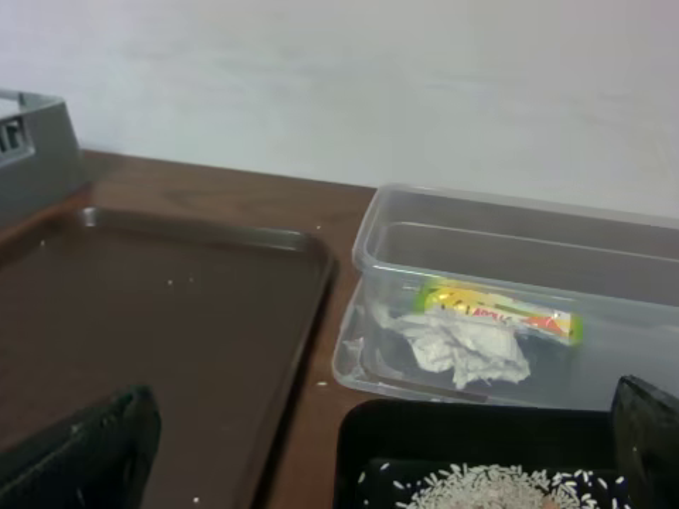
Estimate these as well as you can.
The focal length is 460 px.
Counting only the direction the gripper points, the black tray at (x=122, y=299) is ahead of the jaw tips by 256 millimeters.
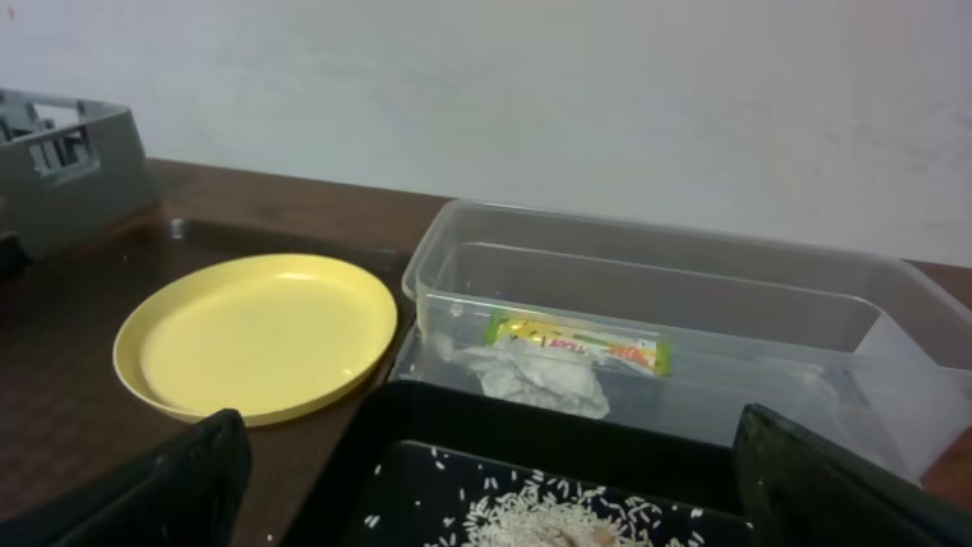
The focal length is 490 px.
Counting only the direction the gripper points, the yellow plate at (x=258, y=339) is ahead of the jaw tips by 234 millimeters.
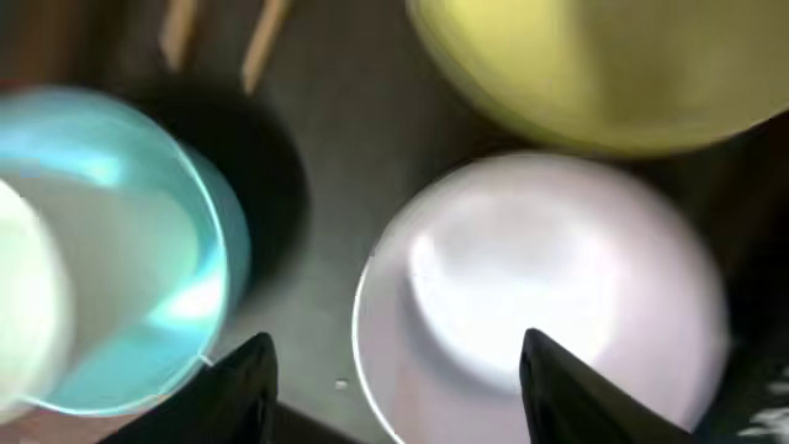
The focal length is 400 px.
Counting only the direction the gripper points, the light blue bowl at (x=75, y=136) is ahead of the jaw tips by 81 millimeters.
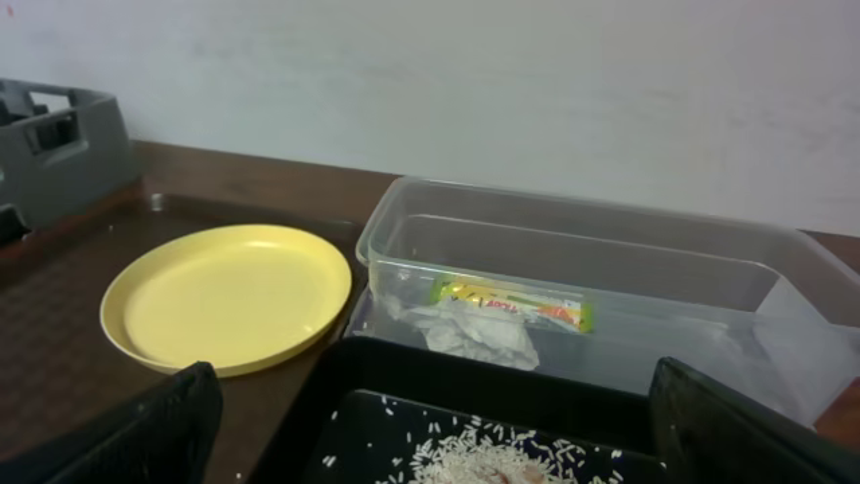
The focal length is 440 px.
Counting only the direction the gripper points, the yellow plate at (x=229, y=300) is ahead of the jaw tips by 234 millimeters.
